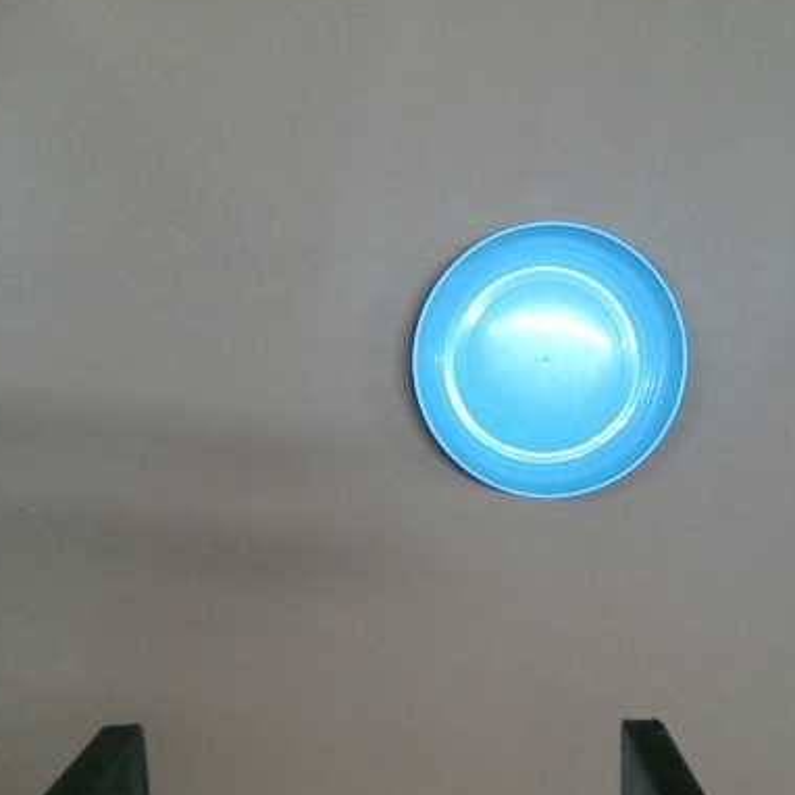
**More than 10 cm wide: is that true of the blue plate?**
yep

